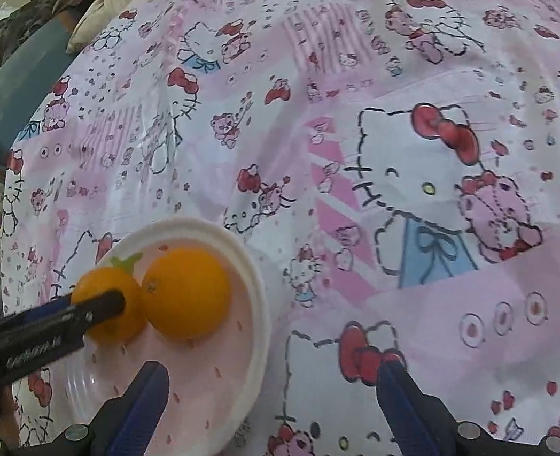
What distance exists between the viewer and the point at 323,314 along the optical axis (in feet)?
0.60

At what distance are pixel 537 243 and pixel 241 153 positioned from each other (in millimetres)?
235

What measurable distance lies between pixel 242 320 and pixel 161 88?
0.997ft

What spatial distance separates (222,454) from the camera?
176 mm

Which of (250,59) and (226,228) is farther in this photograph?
(250,59)

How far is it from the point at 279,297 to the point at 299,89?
0.606 ft

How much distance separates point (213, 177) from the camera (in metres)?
0.28

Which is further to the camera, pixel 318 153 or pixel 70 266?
pixel 70 266

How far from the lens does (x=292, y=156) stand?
0.26 meters

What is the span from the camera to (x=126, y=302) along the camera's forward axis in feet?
0.72

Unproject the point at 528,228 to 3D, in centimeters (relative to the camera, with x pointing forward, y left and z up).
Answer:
(15.3, -14.5, 0.6)

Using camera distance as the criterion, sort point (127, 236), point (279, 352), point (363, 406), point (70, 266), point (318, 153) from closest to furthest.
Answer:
point (363, 406), point (279, 352), point (318, 153), point (127, 236), point (70, 266)

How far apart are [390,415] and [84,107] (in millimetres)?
536

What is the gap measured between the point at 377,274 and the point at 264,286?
6.9 centimetres

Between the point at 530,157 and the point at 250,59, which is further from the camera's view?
the point at 250,59

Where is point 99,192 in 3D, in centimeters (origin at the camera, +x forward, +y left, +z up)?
(34.4, 20.9, 4.7)

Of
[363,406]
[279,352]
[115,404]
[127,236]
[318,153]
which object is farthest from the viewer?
[127,236]

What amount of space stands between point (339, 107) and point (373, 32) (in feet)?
0.35

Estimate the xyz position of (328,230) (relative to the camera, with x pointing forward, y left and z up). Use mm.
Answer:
(204, -30, -2)

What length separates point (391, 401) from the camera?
0.09 metres

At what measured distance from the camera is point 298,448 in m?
0.16

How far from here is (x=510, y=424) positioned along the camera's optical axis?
0.12m

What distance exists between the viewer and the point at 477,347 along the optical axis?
5.72 inches
